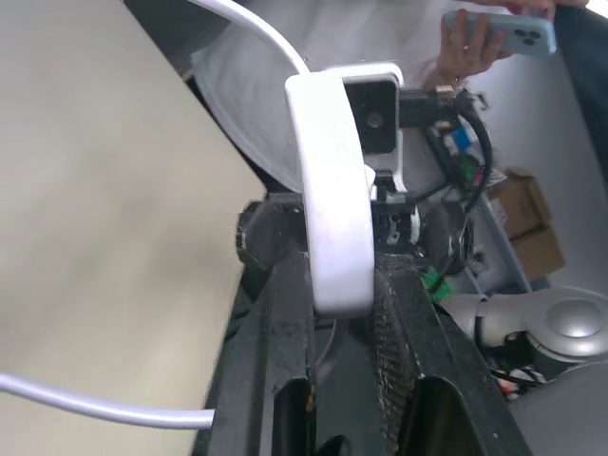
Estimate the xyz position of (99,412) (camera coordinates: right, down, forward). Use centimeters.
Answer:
(-5.7, 5.1, 10.3)

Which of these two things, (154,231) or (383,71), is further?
(154,231)

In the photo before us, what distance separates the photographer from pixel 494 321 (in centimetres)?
35.7

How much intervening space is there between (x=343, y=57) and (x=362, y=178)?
62.7 centimetres

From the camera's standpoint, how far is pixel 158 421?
11.0 centimetres

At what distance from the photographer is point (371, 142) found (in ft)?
0.665

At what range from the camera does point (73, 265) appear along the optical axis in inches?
11.78

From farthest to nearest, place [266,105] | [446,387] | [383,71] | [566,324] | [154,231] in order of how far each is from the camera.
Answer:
[266,105] → [154,231] → [566,324] → [383,71] → [446,387]

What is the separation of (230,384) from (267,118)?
2.307ft

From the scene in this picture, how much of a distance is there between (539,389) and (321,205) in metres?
0.333

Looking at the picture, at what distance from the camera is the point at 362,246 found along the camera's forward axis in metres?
0.083

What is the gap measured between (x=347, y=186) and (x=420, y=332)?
0.035 metres

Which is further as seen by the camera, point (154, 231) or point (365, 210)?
point (154, 231)

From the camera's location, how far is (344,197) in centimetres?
8.4

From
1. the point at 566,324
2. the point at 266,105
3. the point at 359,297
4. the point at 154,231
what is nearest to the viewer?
the point at 359,297

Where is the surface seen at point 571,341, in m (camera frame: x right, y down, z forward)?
(0.230, 0.097, 0.318)

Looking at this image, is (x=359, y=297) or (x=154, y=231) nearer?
(x=359, y=297)

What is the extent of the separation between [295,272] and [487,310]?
34.4 centimetres

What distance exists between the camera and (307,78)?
0.318ft

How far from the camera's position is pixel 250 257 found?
0.467 ft

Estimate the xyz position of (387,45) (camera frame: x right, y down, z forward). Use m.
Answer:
(0.142, -0.317, 0.638)

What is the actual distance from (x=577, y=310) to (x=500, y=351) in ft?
0.250

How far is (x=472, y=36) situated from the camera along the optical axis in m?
0.444
